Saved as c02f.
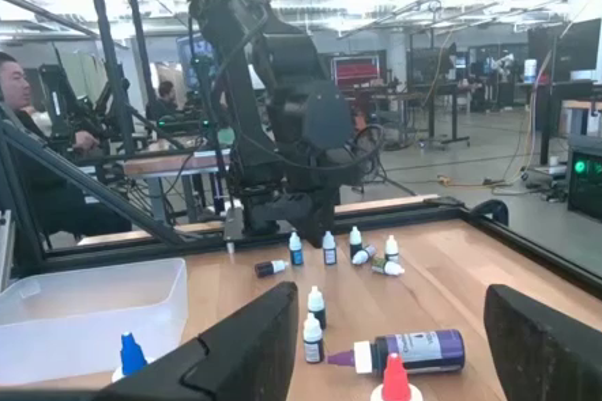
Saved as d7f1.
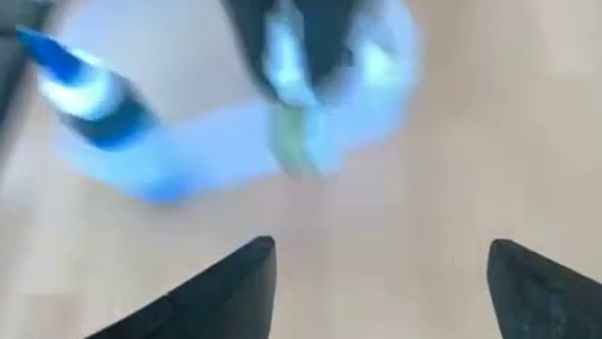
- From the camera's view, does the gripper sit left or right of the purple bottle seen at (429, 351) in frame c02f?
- left
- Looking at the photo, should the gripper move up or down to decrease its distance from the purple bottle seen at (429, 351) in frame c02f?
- down
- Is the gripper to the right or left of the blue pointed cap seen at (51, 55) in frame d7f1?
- right
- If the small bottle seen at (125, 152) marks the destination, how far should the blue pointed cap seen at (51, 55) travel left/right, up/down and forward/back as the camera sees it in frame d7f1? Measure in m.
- right: 0.016 m / down: 0.038 m / forward: 0.033 m
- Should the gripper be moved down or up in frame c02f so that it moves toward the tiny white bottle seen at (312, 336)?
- down
